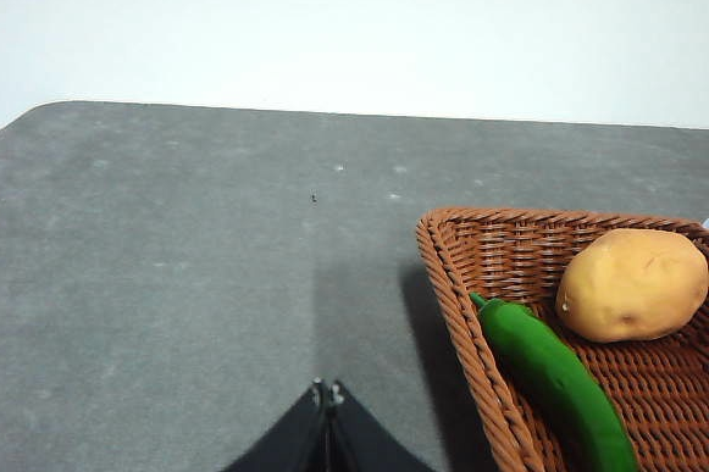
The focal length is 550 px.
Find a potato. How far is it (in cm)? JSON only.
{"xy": [632, 286], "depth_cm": 29.4}
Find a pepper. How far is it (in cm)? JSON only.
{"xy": [563, 389], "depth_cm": 25.5}
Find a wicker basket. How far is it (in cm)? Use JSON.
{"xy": [465, 311], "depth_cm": 26.5}
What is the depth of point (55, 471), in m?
0.25
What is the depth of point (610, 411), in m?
0.24
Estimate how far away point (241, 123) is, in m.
0.67
